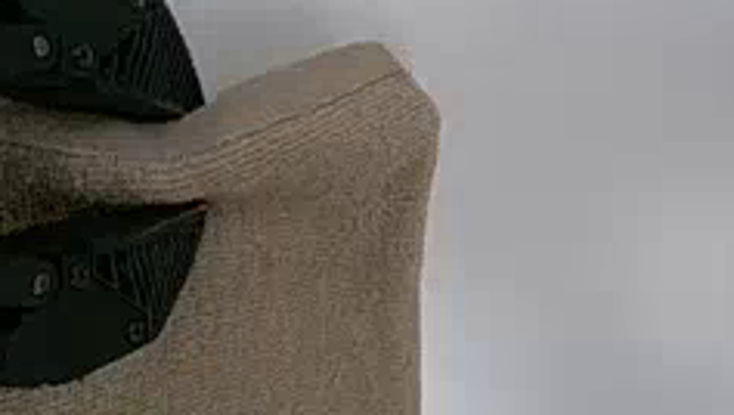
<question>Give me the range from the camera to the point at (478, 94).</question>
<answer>276 mm</answer>
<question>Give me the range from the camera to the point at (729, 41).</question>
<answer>415 mm</answer>
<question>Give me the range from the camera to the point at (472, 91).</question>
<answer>273 mm</answer>
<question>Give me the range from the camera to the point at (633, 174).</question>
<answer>357 mm</answer>
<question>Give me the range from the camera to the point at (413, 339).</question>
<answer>266 mm</answer>
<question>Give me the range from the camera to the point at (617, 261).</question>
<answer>356 mm</answer>
